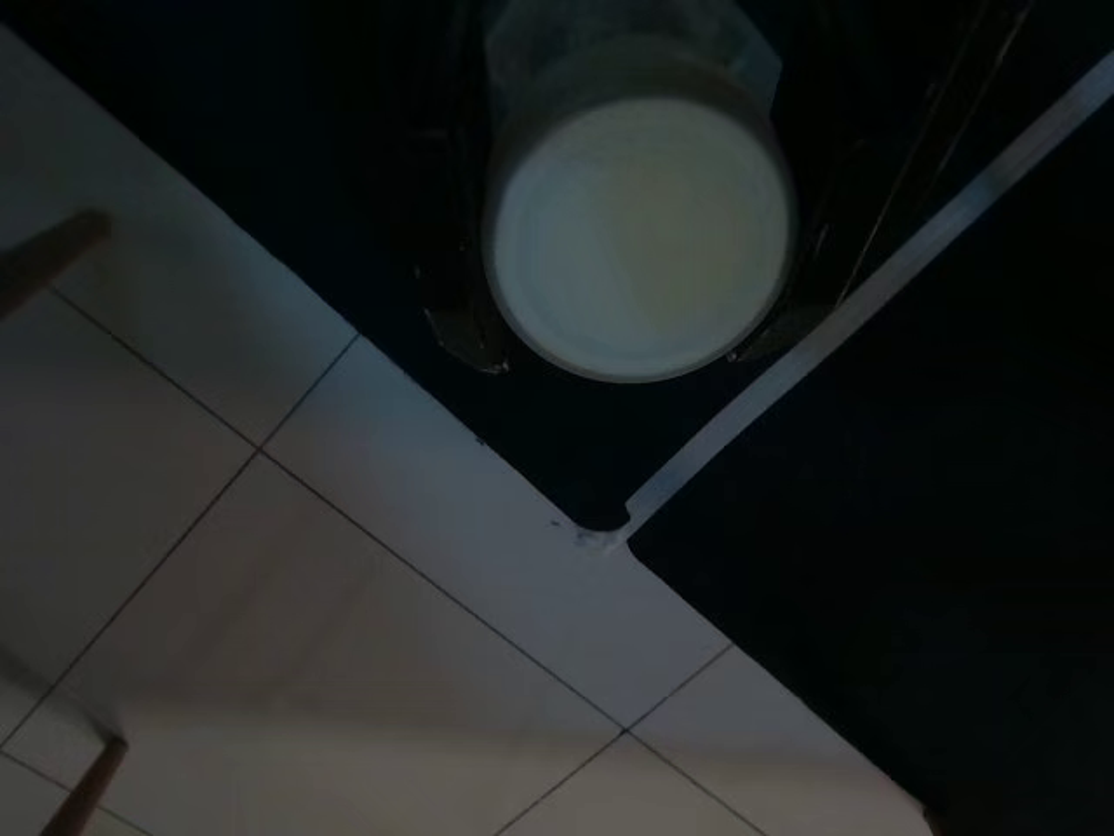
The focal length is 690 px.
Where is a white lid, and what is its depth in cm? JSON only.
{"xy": [639, 234], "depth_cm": 7.1}
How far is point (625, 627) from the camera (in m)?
0.902
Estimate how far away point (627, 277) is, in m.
0.074
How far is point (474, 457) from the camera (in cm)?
82.0
